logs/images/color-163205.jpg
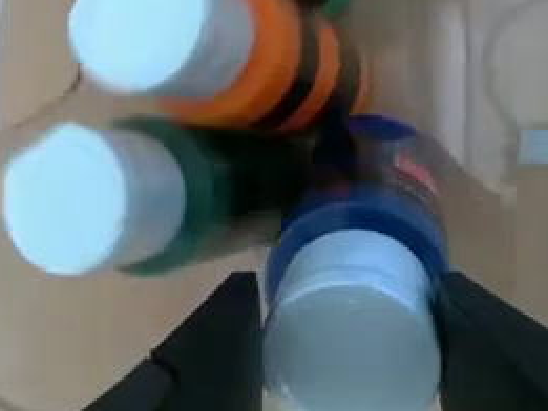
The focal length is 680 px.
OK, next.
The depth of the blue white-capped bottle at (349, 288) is 0.089 m.
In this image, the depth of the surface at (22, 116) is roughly 0.233 m.
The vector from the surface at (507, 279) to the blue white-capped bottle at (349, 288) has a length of 0.102 m.
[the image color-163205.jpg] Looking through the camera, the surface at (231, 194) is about 0.126 m away.
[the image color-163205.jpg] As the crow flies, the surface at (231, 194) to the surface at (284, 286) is 0.033 m.
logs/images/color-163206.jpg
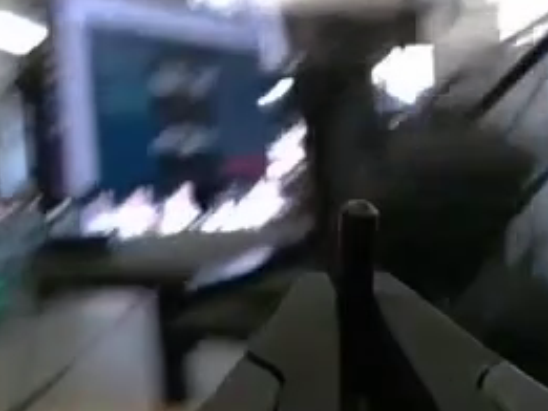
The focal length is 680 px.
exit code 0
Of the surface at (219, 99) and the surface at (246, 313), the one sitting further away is the surface at (219, 99).
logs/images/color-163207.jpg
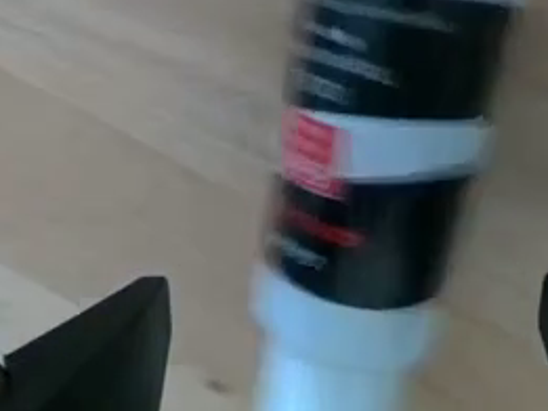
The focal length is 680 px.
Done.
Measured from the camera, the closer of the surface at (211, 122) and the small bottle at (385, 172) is the small bottle at (385, 172).
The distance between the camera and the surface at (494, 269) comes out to 0.134 m.
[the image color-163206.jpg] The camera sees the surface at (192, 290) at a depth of 1.218 m.
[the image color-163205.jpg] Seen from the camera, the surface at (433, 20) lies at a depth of 0.179 m.
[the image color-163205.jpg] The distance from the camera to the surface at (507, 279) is 0.177 m.
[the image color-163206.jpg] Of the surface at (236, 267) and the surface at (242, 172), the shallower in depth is the surface at (236, 267).
